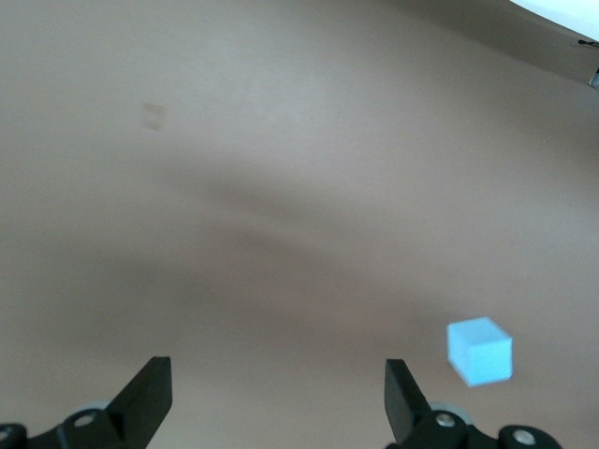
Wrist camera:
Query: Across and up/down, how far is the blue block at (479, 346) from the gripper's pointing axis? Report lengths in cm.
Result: Shift 24.8 centimetres right and 12.5 centimetres down.
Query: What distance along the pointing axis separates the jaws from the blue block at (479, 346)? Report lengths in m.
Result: The blue block at (479, 346) is 0.312 metres ahead.
